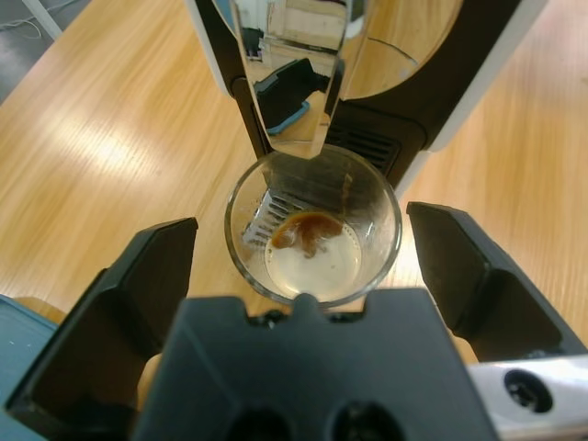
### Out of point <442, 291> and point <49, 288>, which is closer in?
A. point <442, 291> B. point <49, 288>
A.

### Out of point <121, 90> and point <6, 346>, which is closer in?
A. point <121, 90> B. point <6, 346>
B.

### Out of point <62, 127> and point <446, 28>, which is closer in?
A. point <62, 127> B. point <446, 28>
B.

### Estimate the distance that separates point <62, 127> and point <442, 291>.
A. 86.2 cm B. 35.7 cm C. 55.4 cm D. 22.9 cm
B.

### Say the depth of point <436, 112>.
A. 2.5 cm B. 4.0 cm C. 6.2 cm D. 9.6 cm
D.

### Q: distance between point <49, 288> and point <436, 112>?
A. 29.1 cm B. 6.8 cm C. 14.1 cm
A.

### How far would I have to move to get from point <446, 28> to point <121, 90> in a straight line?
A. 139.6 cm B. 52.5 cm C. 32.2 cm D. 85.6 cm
C.

